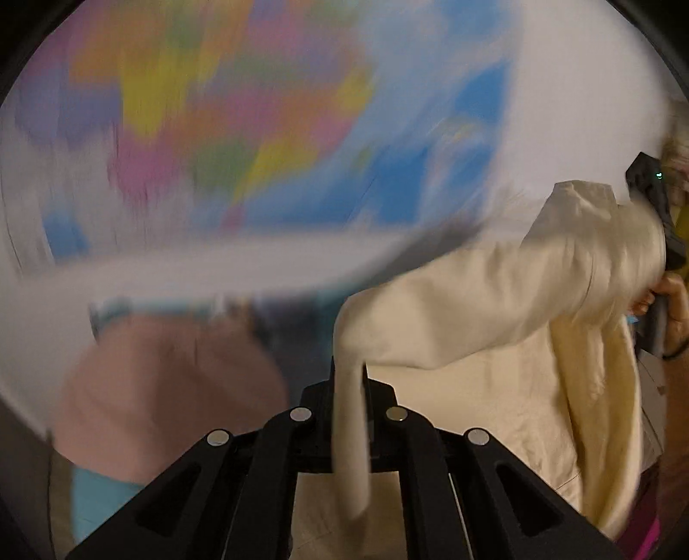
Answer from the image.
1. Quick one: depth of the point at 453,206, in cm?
Around 39.1 centimeters.
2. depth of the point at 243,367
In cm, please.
33.1 centimeters or so.
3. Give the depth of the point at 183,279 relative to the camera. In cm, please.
I'd estimate 40.1 centimeters.
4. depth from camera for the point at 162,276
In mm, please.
Around 390 millimeters.
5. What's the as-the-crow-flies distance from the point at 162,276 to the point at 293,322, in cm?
They're about 25.1 centimeters apart.
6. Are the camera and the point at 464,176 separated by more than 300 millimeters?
yes
